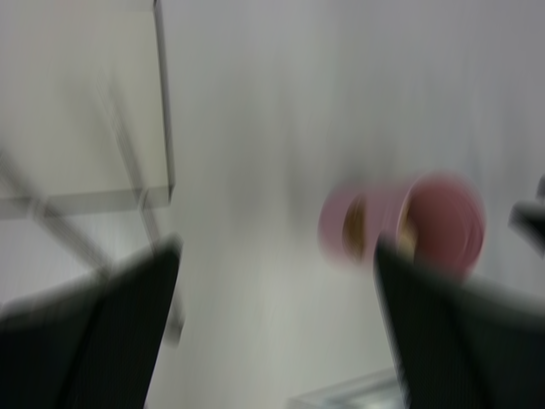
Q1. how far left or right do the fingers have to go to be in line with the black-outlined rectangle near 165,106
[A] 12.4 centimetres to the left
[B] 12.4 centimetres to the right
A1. A

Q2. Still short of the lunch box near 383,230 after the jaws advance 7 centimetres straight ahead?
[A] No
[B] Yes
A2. B

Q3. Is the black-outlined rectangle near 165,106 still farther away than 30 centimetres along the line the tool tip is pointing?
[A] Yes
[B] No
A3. B

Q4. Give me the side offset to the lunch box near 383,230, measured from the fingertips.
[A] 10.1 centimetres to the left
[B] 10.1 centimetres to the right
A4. B

